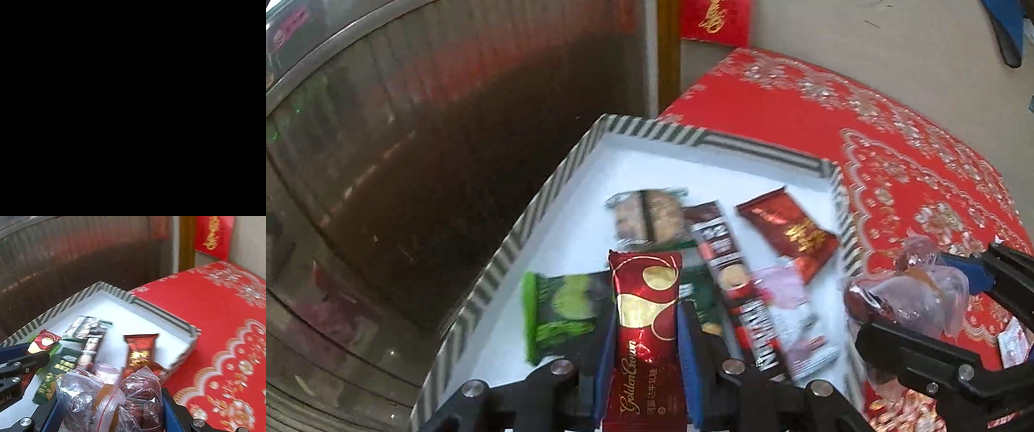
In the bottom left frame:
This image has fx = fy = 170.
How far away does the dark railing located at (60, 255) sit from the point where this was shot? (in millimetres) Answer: 424 mm
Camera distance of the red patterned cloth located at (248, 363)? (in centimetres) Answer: 21.2 cm
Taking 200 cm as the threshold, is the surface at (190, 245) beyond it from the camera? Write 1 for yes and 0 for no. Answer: 0
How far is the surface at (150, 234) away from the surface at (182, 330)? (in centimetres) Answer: 49.0 cm
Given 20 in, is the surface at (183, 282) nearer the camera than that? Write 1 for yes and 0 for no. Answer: 1
